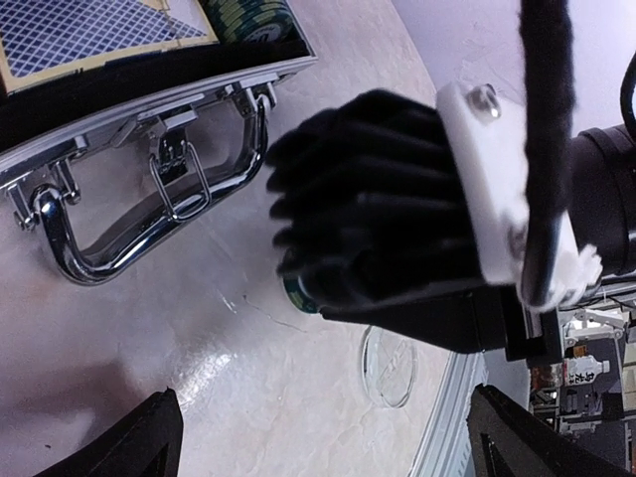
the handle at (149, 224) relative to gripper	6 centimeters to the left, 4 centimeters up and 4 centimeters forward
